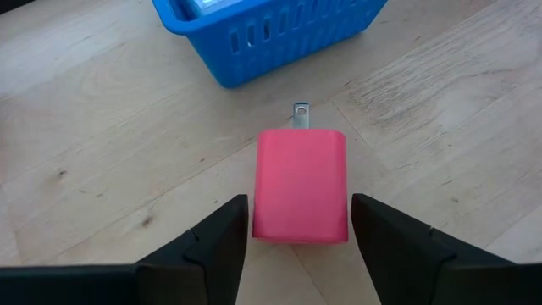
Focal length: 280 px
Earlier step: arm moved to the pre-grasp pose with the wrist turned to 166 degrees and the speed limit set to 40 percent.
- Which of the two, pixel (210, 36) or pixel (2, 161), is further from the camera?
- pixel (2, 161)
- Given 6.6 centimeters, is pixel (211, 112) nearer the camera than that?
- nope
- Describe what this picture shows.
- A pinkish-red block with a small metal piece behind it sits between two black gripper fingers on a pale wood-look surface, with part of a blue plastic basket at the top.
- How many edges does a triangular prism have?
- Nine edges
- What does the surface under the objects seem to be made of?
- It seems to be made of light-coloured wood or a wood-look material.
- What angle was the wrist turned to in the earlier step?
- 166 degrees
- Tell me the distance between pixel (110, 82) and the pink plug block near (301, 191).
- about 12.2 centimeters
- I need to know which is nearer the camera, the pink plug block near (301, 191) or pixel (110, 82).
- the pink plug block near (301, 191)
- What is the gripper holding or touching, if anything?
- It looks to be around the pinkish-red block, though firm contact isn't clear
